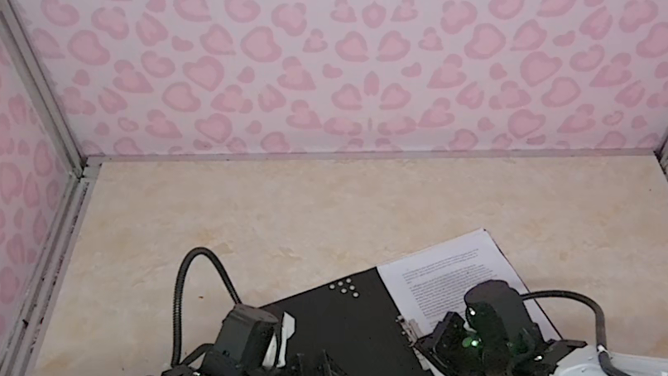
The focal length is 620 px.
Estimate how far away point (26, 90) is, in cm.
109.8
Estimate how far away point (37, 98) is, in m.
1.122
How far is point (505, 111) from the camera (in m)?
1.197
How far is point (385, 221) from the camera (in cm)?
113.0
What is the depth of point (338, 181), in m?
1.198
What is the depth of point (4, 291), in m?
1.038
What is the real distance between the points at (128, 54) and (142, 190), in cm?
25.6
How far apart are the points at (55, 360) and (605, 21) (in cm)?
105.5
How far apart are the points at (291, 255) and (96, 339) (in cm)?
34.4
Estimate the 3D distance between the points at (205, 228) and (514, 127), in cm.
63.3
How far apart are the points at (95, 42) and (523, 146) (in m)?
0.839
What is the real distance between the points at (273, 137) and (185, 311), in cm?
58.1
